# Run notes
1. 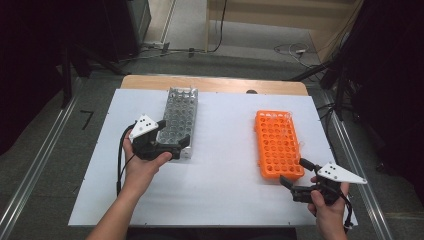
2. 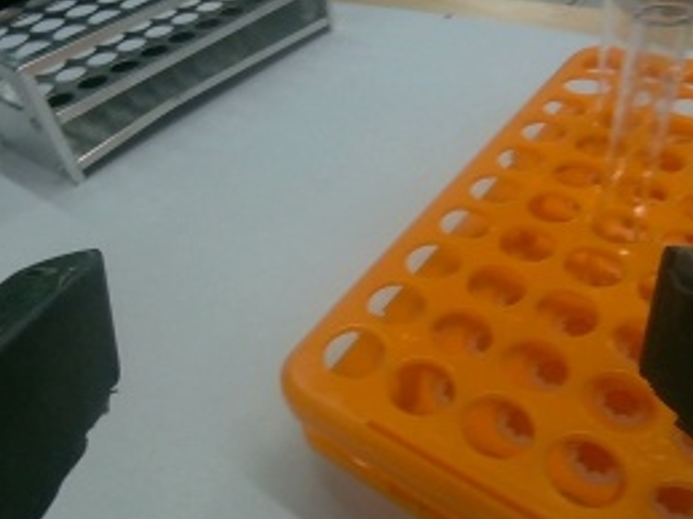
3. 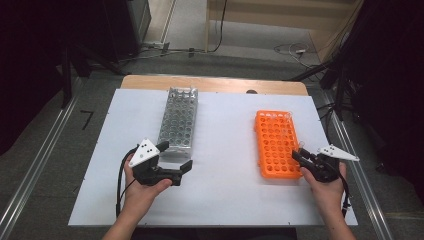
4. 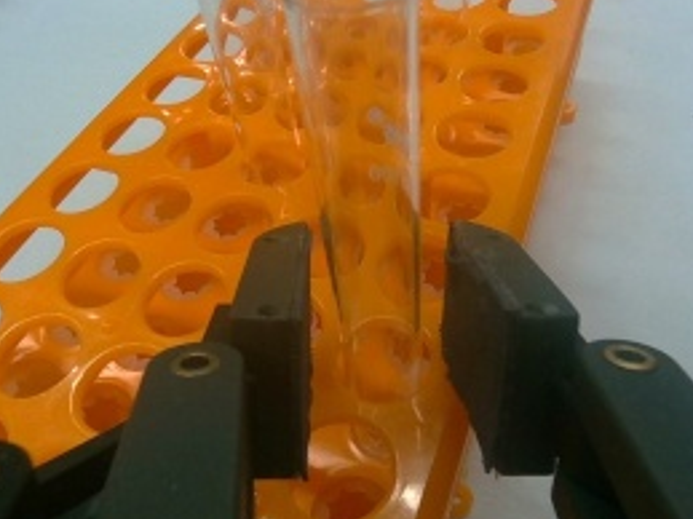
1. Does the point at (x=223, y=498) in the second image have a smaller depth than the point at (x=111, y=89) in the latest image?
Yes.
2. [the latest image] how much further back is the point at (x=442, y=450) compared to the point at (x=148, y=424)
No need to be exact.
0.04m.
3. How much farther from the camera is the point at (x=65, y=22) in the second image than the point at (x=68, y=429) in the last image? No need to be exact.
0.23m.
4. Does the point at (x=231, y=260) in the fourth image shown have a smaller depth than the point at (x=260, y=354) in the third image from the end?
Yes.
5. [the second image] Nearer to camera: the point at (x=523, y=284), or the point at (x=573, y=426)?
The point at (x=573, y=426).
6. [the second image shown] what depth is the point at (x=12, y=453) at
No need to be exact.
0.07m.
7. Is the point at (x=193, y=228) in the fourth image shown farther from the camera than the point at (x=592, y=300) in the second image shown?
No.
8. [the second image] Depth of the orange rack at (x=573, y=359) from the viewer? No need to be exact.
0.16m.
